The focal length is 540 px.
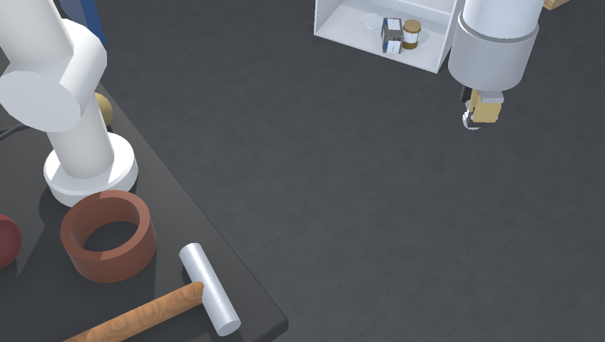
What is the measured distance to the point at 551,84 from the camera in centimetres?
200.0

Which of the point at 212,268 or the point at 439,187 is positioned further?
the point at 439,187

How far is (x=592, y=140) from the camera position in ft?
5.944

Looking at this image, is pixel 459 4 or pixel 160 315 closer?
pixel 160 315

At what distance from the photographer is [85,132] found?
619mm

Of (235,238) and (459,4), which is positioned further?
(459,4)

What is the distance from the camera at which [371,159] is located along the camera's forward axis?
1720 millimetres

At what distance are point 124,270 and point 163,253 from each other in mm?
53

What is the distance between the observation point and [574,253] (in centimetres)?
150.8

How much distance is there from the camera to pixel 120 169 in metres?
0.679

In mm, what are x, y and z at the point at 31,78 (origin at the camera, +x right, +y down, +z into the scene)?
(-268, -91, 532)

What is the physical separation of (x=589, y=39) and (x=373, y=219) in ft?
4.404

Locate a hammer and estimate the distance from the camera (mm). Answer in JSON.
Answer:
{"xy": [173, 304], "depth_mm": 573}

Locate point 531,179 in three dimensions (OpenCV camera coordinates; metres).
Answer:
(0.718, 0.026, 1.686)

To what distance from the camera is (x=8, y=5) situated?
0.490 metres

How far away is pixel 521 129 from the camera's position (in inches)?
72.23

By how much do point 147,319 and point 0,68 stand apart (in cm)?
54.0

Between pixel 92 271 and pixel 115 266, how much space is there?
27 mm
